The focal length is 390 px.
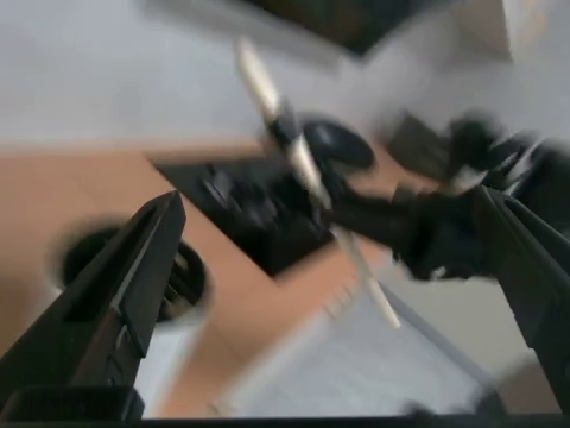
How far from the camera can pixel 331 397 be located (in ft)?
5.117

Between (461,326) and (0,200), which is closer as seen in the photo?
(0,200)

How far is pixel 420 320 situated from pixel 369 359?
1.203ft

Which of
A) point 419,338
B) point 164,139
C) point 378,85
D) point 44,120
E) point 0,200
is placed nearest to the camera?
point 0,200

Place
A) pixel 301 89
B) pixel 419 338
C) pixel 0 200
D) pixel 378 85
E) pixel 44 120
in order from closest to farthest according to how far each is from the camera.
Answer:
pixel 0 200 < pixel 44 120 < pixel 301 89 < pixel 378 85 < pixel 419 338

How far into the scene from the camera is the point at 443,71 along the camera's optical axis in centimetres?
183.9

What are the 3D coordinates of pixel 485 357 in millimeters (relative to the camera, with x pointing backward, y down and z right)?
(-1797, 694, 969)

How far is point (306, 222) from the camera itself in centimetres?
96.0

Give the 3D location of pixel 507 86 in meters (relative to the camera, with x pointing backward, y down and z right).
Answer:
(-1.704, -0.584, 1.016)

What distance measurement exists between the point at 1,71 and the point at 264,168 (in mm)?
616

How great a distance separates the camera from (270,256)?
30.49 inches

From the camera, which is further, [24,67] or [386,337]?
[386,337]

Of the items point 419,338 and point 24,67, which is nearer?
point 24,67

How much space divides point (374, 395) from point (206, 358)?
1.317m

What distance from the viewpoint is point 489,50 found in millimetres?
1722

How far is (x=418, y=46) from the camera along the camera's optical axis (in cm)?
155.7

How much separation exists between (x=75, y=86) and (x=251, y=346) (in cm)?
56.3

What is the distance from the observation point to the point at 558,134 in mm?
1617

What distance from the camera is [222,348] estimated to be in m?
0.533

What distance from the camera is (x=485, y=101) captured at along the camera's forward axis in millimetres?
1759

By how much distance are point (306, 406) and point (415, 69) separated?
4.886 ft

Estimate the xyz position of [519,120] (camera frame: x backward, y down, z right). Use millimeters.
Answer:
(-1693, -424, 1065)

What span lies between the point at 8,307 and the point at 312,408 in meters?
1.304
